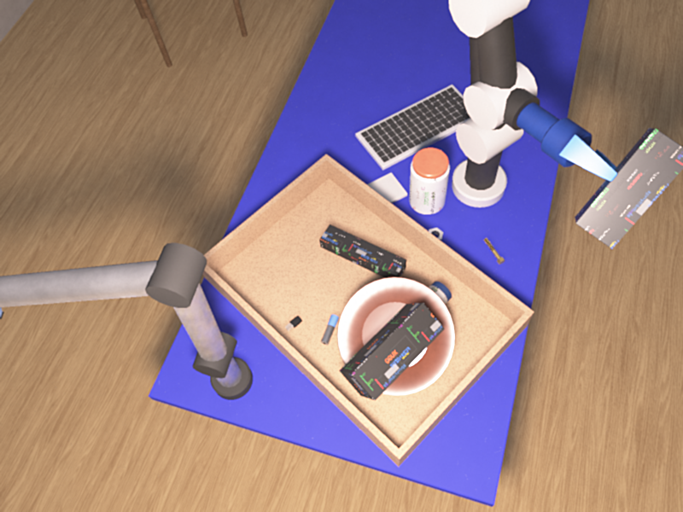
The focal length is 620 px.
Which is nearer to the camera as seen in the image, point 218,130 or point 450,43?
point 450,43

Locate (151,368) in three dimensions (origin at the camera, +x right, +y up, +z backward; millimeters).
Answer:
(-654, -387, -2141)

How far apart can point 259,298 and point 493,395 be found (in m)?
0.538

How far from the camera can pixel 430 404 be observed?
4.080ft

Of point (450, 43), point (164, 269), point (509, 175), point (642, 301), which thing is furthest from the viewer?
point (642, 301)

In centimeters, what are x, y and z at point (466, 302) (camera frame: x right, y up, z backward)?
(27.1, -10.1, -134.7)

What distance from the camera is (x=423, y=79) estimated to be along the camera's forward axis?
168.2cm

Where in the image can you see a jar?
[429, 181]

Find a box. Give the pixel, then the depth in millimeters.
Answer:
[632,188], 1033 millimeters

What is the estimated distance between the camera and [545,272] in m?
2.219

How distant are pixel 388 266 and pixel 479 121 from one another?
361mm

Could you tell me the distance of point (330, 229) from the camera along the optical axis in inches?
55.92

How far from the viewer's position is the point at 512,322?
1.318 metres

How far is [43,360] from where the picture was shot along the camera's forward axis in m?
2.183

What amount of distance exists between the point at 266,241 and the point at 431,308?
43.2cm

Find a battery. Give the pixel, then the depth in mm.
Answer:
(329, 329), 1318 mm

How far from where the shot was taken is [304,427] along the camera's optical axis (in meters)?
1.240

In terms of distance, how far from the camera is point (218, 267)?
1416mm

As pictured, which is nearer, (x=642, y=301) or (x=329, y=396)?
(x=329, y=396)

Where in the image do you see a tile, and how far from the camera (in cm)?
[388,188], 150.5 cm

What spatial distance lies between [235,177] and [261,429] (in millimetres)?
1466
